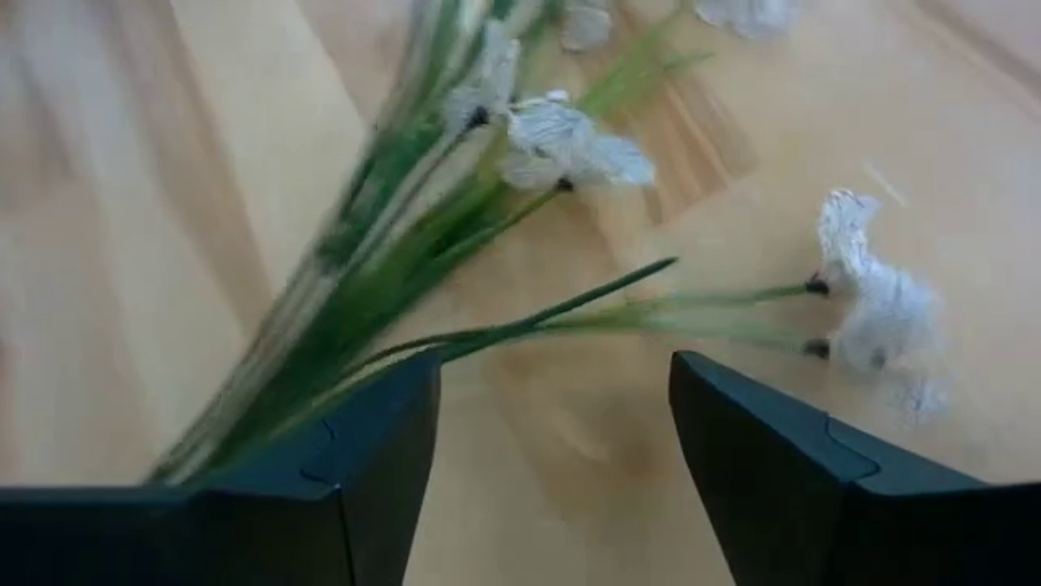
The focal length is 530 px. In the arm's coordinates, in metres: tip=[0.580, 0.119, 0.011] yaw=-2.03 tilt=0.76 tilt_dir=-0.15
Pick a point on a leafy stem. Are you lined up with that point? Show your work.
Leafy stem: at (407, 246)
Going straight down, the gripper lands at: (579, 389)
Offset right in the image ≈ -0.045 m
Offset up in the image ≈ 0.040 m
Image right, in the arm's axes = (cos(yaw), sin(yaw)) = (cos(-2.03), sin(-2.03)) = (-0.443, -0.896)
Image up, in the arm's axes = (-sin(yaw), cos(yaw)) = (0.896, -0.443)
Move = offset right × image right + offset up × image up = -0.045 × (-0.443, -0.896) + 0.040 × (0.896, -0.443) = (0.056, 0.023) m
New position = tip + move = (0.580, 0.119) + (0.056, 0.023) = (0.636, 0.142) m
Length of the move = √(0.056² + 0.023²) = 0.061 m
Lined up (within 0.02 m)? 0.061 ≥ 0.02, so no
